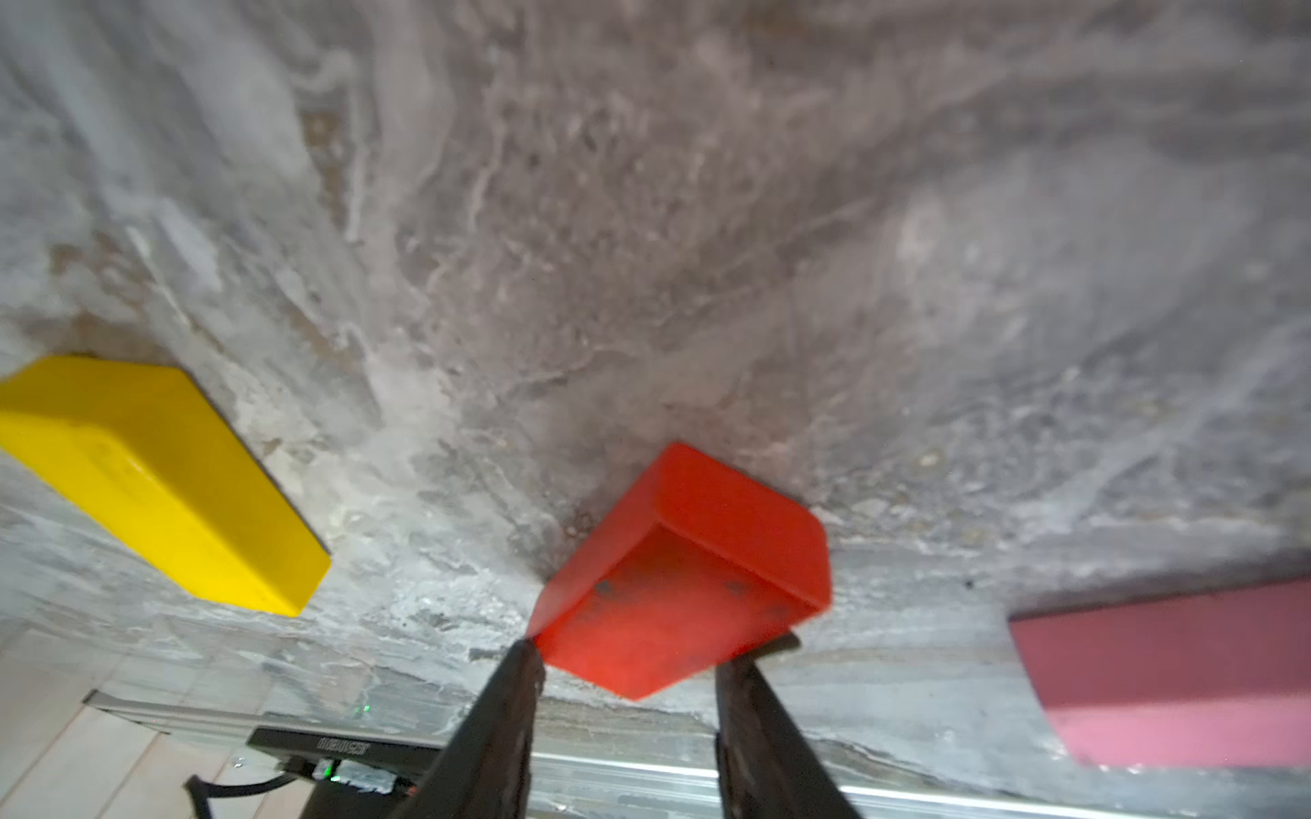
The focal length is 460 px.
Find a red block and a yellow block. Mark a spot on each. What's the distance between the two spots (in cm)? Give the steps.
Red block: pixel (698, 570), depth ≈ 6.5 cm
Yellow block: pixel (116, 430), depth ≈ 6.7 cm
Gap across the image ≈ 8.7 cm
Depth gap = 6.7 - 6.5 = 0.2 cm
Total distance = √(gap across the image² + depth gap²) = √(8.7² + 0.2²) = 8.7 cm
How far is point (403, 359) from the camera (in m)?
0.064
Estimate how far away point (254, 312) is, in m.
0.063
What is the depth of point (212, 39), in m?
0.042
